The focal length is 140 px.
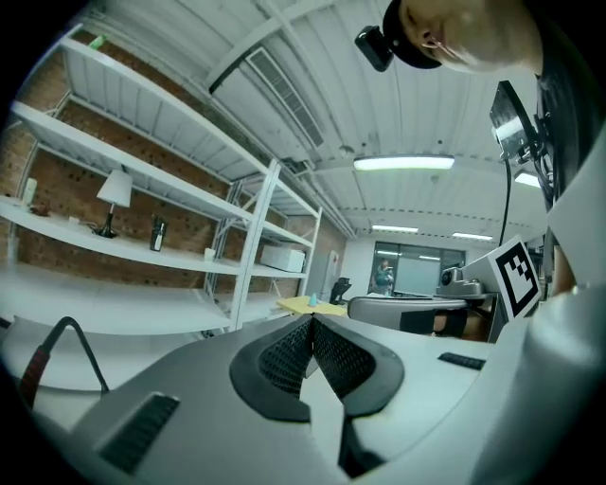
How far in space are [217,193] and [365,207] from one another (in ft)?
11.074

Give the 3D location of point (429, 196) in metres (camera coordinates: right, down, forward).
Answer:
(2.449, -0.922, 2.286)

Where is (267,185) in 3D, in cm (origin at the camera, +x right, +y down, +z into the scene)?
(-33.6, -48.4, 113.7)

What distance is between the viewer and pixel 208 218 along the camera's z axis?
1.304 m

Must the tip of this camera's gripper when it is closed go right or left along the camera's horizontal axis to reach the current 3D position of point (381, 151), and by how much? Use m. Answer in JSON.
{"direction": "right", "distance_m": 1.037}

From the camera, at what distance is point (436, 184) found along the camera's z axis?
188.9 cm

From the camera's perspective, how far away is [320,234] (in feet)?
11.748

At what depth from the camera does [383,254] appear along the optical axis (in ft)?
16.658

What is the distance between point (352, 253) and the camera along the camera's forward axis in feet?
17.972

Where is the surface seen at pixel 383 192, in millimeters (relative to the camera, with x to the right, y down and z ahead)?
(1580, -1039, 2700)

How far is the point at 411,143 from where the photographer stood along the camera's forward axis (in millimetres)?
1382

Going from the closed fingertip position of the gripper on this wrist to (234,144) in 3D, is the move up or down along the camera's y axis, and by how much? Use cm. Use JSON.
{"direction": "up", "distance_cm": 73.6}

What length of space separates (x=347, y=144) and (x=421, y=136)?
99.7cm

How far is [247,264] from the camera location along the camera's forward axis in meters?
1.063

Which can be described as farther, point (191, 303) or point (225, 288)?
point (225, 288)

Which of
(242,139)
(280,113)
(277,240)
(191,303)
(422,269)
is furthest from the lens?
(422,269)

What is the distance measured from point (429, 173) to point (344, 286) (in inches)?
111.82

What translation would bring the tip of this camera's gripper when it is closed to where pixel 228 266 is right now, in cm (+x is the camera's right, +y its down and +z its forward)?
(-55.7, 11.7, 80.9)

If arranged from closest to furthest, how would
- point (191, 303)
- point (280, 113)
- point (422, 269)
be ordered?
point (191, 303) → point (280, 113) → point (422, 269)

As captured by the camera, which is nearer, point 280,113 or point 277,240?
point 280,113

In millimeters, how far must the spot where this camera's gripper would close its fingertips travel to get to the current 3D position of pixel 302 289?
1832

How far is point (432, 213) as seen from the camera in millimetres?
2802

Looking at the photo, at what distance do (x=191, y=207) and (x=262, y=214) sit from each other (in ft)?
2.258

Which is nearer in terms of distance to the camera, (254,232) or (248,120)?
(254,232)

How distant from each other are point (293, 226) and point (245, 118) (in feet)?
5.920

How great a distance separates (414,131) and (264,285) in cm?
289.9

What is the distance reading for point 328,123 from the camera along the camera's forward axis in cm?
148.3
